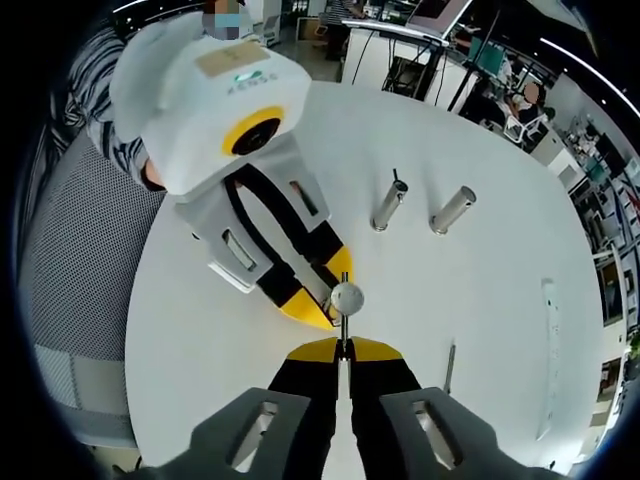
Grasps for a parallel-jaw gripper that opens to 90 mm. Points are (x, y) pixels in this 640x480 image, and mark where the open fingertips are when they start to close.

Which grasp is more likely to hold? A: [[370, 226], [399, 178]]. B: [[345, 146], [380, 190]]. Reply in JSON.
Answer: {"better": "A", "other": "finger_hits_object"}

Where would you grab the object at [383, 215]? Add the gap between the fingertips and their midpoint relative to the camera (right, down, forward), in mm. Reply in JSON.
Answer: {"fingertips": [[368, 207], [406, 201]], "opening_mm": 41, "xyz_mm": [51, -38, 191]}

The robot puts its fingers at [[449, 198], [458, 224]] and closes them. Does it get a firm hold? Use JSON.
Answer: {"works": true}

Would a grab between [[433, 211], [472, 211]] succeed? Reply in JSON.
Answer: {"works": true}

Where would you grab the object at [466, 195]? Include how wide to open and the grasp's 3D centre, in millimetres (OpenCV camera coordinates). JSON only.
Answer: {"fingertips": [[440, 207], [467, 213]], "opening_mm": 39, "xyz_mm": [129, -36, 198]}

